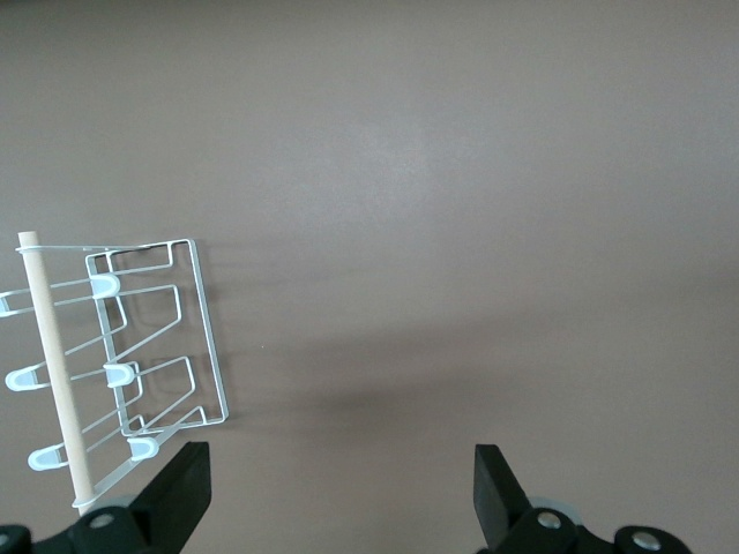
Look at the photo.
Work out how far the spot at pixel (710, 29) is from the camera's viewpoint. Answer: 0.484 meters
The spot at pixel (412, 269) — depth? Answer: 0.524 meters
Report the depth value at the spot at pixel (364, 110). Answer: 0.507 meters
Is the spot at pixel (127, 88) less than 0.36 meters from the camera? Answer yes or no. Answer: no
